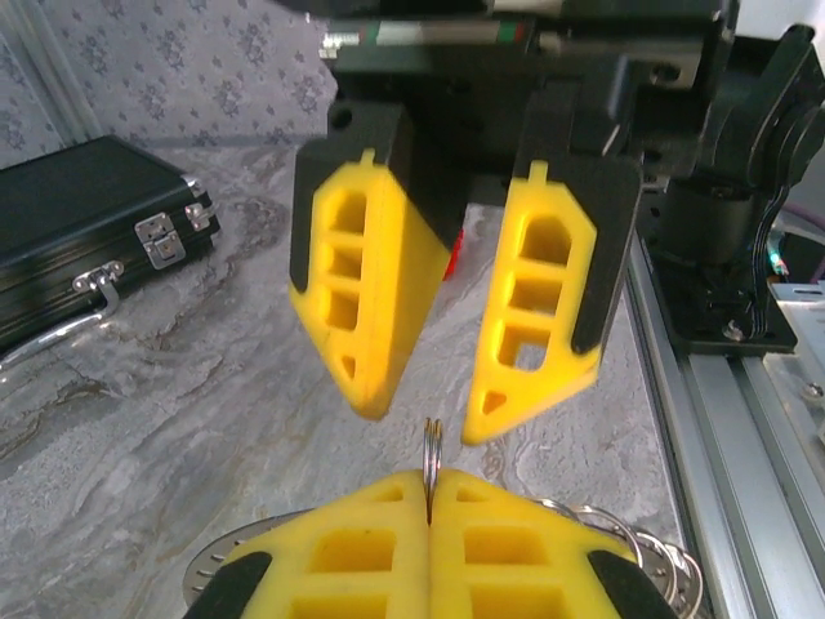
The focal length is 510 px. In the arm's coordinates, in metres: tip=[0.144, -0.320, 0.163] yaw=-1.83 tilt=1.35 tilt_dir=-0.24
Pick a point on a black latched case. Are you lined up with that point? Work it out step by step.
Black latched case: pixel (96, 209)
Going straight down, the gripper lands: below the image
Error right in the image ≈ -0.255 m
Error up in the image ≈ 0.290 m
Image right, in the arm's axes = (cos(yaw), sin(yaw)) = (cos(-1.83), sin(-1.83)) = (-0.256, -0.967)
Image up, in the arm's axes = (-sin(yaw), cos(yaw)) = (0.967, -0.256)
Move = error right × image right + error up × image up = -0.255 × (-0.256, -0.967) + 0.290 × (0.967, -0.256) = (0.346, 0.172) m
Target = tip + move = (0.144, -0.320) + (0.346, 0.172) = (0.490, -0.148) m
Length of the move = √(0.346² + 0.172²) = 0.386 m
Lined up (within 0.02 m)? 0.386 ≥ 0.02, so no
